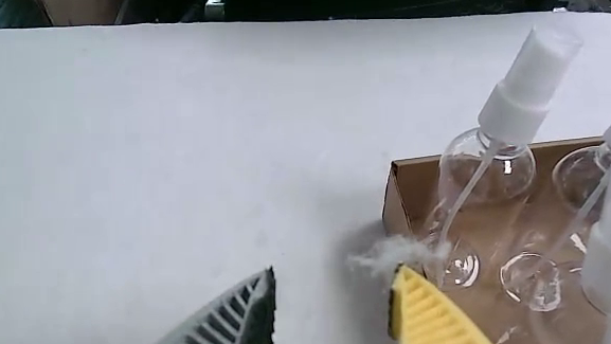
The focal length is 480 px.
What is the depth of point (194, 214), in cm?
30.4
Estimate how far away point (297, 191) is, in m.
0.316
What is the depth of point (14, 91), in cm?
38.4
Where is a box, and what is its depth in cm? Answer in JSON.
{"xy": [413, 178], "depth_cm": 26.4}
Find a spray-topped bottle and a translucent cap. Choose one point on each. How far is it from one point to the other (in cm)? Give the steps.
Spray-topped bottle: at (486, 167), depth: about 20.7 cm
Translucent cap: at (515, 110), depth: about 18.2 cm
Offset across the image: about 2.1 cm
Depth offset = 20.7 - 18.2 = 2.5 cm
Total distance = sqrt(offset across the image^2 + depth offset^2) = sqrt(2.1^2 + 2.5^2) = 3.3 cm
